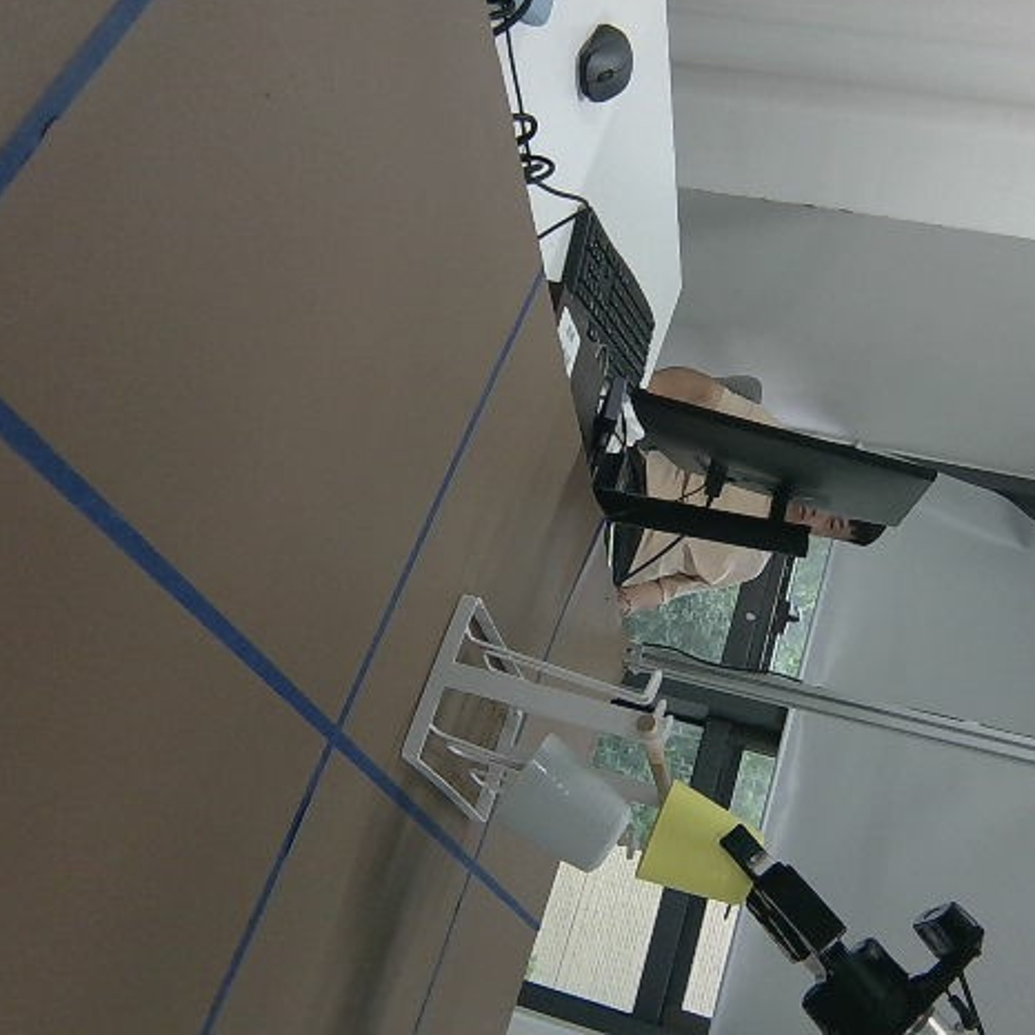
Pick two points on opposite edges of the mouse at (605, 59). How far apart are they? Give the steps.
Physical span ~ 7.5 cm
Endpoints: (605, 25), (605, 98)
Span in pixels = 98 - 25 = 73 px
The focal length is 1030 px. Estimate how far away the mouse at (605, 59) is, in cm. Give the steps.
Distance = focal length * physical span / span in pixels = 1030 * 7.5 / 73 = 105.8 cm
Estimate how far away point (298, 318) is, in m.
0.50
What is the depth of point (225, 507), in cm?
47.5
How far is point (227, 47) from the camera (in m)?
0.41
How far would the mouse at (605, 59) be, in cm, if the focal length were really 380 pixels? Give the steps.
Distance = focal length * physical span / span in pixels = 380 * 7.5 / 73 = 39.0 cm
